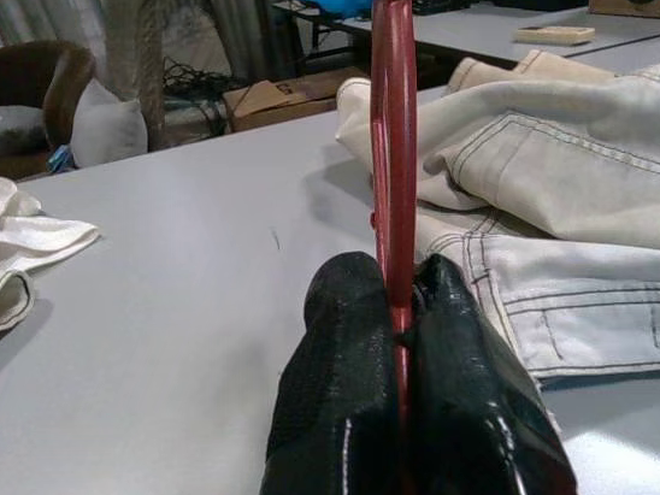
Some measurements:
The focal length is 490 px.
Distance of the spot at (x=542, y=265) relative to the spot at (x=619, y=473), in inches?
3.3
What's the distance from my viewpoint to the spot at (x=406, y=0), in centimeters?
8.2
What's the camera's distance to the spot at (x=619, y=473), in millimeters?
171
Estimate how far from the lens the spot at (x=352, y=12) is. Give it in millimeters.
1169
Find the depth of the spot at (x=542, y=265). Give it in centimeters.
21.1
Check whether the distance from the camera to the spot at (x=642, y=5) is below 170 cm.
yes
